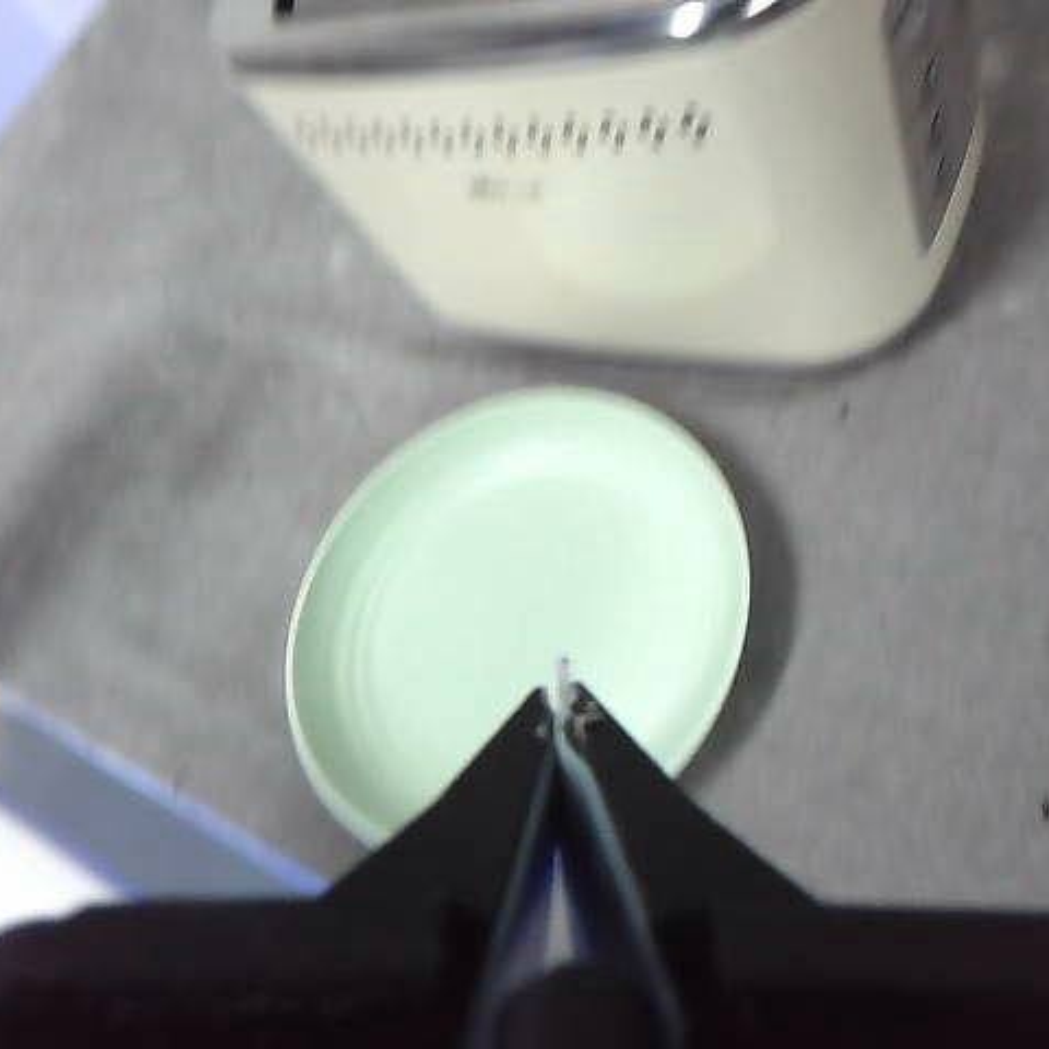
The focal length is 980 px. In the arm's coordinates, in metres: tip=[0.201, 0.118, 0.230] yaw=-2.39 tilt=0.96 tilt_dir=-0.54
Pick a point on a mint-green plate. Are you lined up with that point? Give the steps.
Mint-green plate: pixel (551, 523)
Going straight down, the gripper lands at: (809, 944)
Offset right in the picture ≈ -0.086 m
Offset up in the picture ≈ 0.166 m
Picture right, in the arm's axes = (cos(yaw), sin(yaw)) = (cos(-2.39), sin(-2.39)) = (-0.731, -0.683)
Picture up, in the arm's axes = (-sin(yaw), cos(yaw)) = (0.683, -0.731)
Move = offset right · picture right + offset up · picture up = -0.086 · (-0.731, -0.683) + 0.166 · (0.683, -0.731) = (0.176, -0.063) m
Goal = tip + move = (0.201, 0.118) + (0.176, -0.063) = (0.377, 0.055) m
Length of the move = √(0.176² + (-0.063)²) = 0.187 m
Lined up (within 0.02 m)? 0.187 ≥ 0.02, so no
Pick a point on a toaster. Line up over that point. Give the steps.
Toaster: pixel (711, 180)
Going straight down, the gripper lands at: (809, 944)
Offset right in the picture ≈ 0.014 m (as if seen from straight overhead; perspective puts the point's pixel left of the landing spot)
Offset up in the picture ≈ 0.202 m
Picture right, in the arm's axes = (cos(yaw), sin(yaw)) = (cos(-2.39), sin(-2.39)) = (-0.731, -0.683)
Picture up, in the arm's axes = (-sin(yaw), cos(yaw)) = (0.683, -0.731)
Move = offset right · picture right + offset up · picture up = 0.014 · (-0.731, -0.683) + 0.202 · (0.683, -0.731) = (0.128, -0.157) m
Goal = tip + move = (0.201, 0.118) + (0.128, -0.157) = (0.329, -0.039) m
Length of the move = √(0.128² + (-0.157)²) = 0.203 m
Already lined up (within 0.02 m)? 0.203 ≥ 0.02, so no
